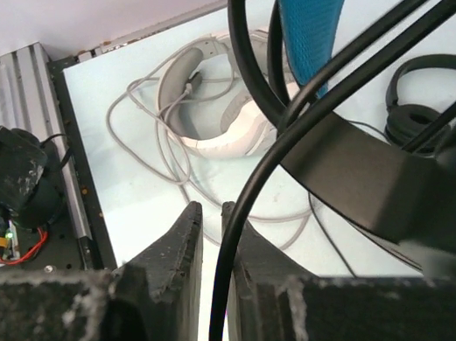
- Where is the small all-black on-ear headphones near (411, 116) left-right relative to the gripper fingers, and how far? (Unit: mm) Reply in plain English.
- 240 mm right or so.
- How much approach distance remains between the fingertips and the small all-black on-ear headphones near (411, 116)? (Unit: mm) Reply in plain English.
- 249 mm along the approach axis.
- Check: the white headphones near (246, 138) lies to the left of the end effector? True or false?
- False.
